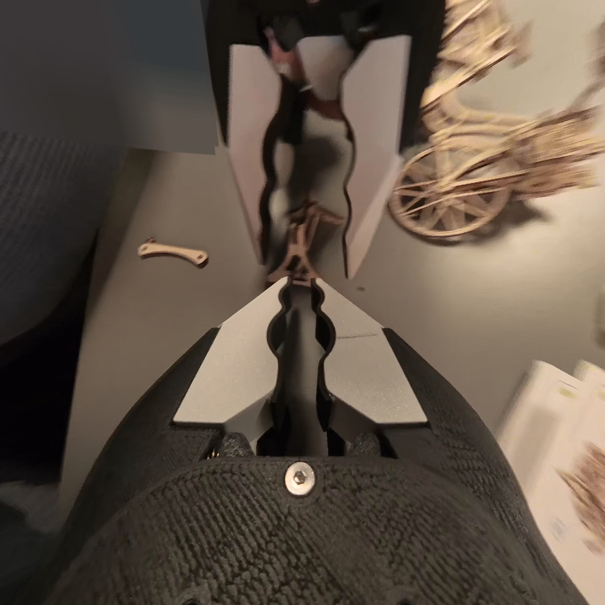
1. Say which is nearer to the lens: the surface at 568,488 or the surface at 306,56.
the surface at 568,488
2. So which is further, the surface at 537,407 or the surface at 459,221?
the surface at 459,221
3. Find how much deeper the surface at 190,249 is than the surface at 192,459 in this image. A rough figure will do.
approx. 13 cm
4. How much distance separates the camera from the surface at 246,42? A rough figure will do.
approx. 11 cm
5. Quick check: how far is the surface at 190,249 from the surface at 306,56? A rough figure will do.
approx. 13 cm
